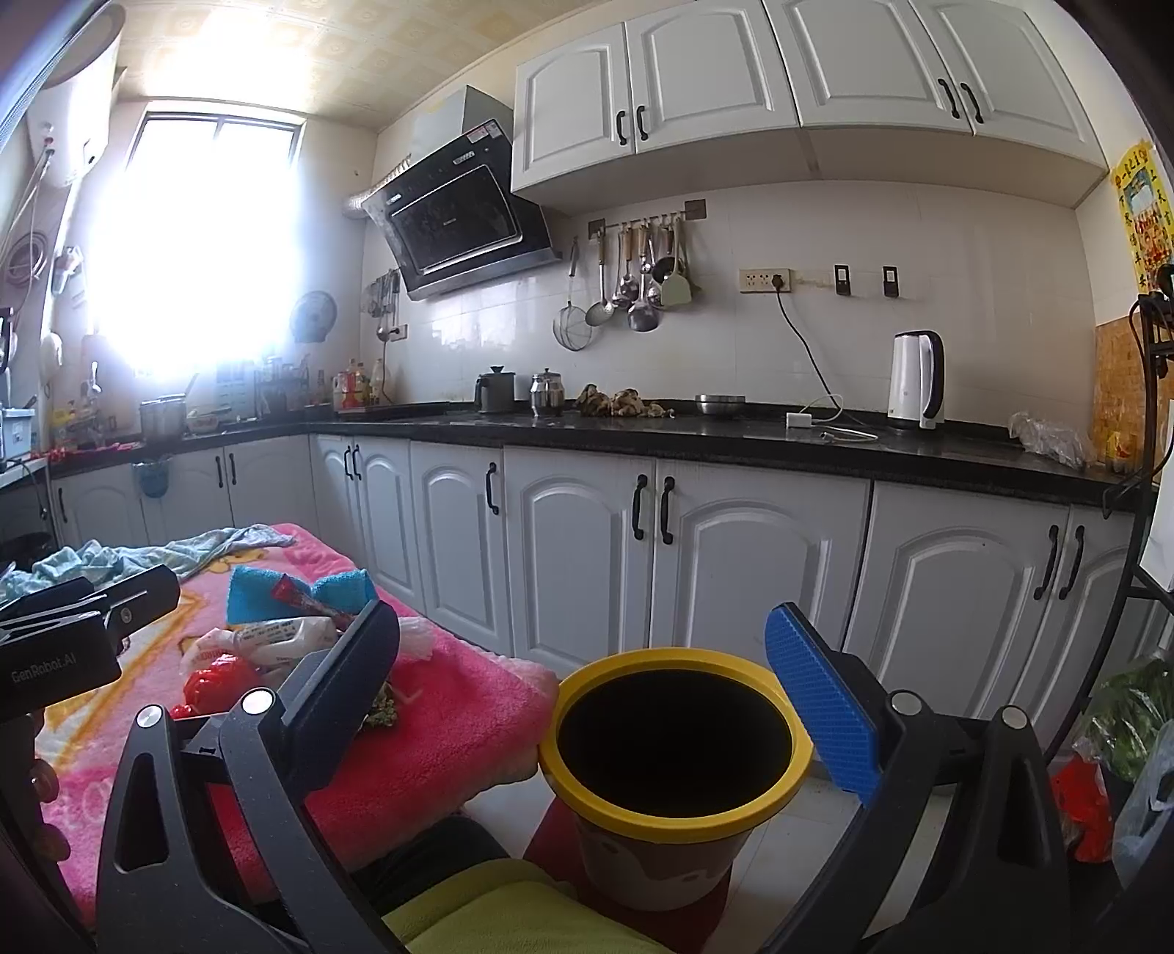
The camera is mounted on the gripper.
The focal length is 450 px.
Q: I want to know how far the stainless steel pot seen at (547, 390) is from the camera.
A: 134.1cm.
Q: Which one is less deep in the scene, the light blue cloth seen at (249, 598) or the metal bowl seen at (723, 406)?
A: The light blue cloth.
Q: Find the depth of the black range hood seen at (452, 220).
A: 154.1cm.
